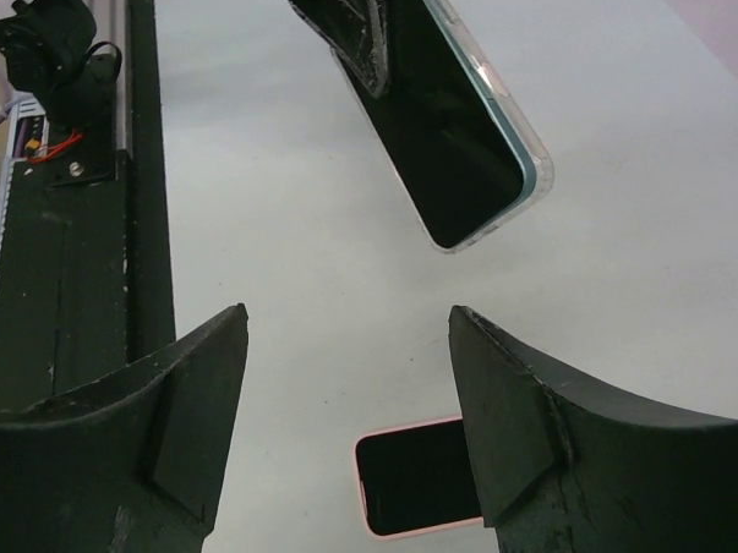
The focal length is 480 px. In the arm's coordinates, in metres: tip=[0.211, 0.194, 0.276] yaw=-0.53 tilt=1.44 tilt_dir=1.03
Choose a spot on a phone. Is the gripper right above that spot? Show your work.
Phone: at (415, 478)
Going straight down, the gripper lands at: (338, 457)
Gap right in the picture ≈ 0.058 m
Gap up in the picture ≈ -0.016 m
Picture right, in the arm's axes = (cos(yaw), sin(yaw)) = (cos(-0.53), sin(-0.53)) = (0.863, -0.506)
Picture up, in the arm's axes = (-sin(yaw), cos(yaw)) = (0.506, 0.863)
Move = gap right · picture right + gap up · picture up = 0.058 · (0.863, -0.506) + (-0.016) · (0.506, 0.863) = (0.042, -0.043) m
Goal = tip + move = (0.211, 0.194) + (0.042, -0.043) = (0.253, 0.151) m
Length of the move = √(0.042² + (-0.043)²) = 0.060 m
Lined up (within 0.02 m)? 0.060 ≥ 0.02, so no
